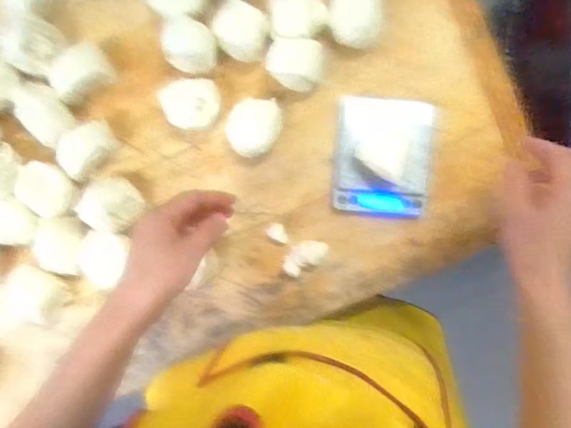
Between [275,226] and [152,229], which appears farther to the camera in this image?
[275,226]

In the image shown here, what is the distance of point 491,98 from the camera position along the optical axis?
1.595ft

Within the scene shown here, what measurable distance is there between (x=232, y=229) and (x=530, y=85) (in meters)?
0.40

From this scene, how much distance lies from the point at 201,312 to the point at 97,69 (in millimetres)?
303

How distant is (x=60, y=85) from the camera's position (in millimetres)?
471

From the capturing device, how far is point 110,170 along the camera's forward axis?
0.51 meters

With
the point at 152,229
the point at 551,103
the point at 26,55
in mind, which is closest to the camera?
the point at 152,229

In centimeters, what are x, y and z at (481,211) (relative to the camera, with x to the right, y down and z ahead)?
(22.3, -0.3, 49.2)

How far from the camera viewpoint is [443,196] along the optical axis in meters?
0.50

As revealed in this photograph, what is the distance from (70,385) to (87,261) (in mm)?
212

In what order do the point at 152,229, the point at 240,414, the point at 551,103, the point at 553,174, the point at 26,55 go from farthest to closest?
the point at 551,103 > the point at 26,55 > the point at 553,174 > the point at 152,229 > the point at 240,414

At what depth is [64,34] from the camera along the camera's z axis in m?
0.47

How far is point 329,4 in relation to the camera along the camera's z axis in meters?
0.46

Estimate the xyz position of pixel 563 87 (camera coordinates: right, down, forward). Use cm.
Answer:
(32.5, -14.8, 50.8)

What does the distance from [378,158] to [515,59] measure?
22.9 centimetres

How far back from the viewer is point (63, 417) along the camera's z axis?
12.15 inches

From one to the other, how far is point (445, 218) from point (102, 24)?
443 mm

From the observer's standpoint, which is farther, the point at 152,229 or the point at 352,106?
the point at 352,106

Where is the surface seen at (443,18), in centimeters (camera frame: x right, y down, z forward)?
(17.4, -21.4, 47.6)

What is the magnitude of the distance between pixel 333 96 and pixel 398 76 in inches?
2.96

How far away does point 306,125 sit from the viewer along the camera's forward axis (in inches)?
19.82

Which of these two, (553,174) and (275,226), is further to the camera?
(275,226)

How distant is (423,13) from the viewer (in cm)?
47.5
